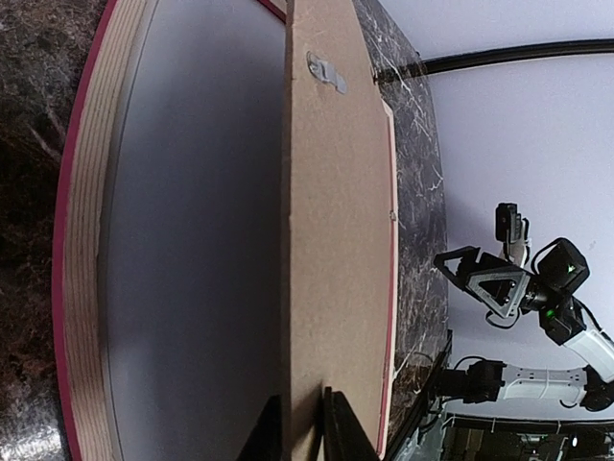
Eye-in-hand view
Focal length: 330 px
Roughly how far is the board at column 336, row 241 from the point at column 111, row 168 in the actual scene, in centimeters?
around 10.0 centimeters
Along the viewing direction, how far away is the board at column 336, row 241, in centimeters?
around 10.9 centimeters
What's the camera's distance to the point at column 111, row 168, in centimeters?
around 12.6 centimeters
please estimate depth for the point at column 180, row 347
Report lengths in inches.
around 5.9 inches
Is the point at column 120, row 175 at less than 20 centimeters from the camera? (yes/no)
yes
